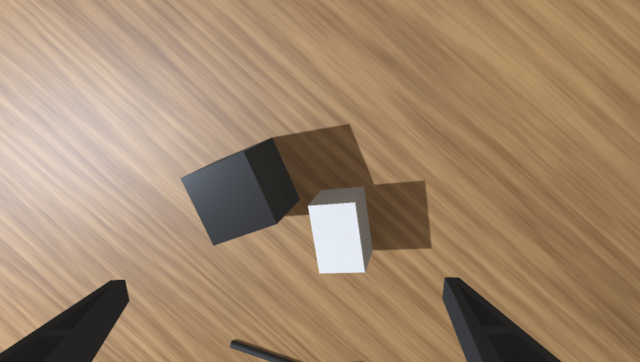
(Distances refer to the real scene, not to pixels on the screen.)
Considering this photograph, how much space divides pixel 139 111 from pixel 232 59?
8.0 centimetres

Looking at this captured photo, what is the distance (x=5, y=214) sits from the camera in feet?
1.140

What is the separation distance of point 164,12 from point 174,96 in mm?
52

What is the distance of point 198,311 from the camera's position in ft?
1.066

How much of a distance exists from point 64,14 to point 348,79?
0.649ft

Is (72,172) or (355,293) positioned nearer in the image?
(355,293)

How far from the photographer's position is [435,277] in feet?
0.884

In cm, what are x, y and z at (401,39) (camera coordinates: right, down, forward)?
(4.5, -7.9, 23.6)

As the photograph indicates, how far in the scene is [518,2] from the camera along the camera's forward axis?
217 millimetres

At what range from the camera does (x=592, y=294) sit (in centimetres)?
24.8

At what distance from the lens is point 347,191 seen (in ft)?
0.852

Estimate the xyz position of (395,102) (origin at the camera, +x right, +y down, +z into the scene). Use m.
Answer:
(0.044, -0.045, 0.246)

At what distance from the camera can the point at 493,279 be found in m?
0.260

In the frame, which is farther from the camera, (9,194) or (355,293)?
(9,194)

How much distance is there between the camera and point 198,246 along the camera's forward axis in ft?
1.012

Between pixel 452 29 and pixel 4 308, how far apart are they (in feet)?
1.416

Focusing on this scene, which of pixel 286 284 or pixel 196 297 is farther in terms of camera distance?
pixel 196 297
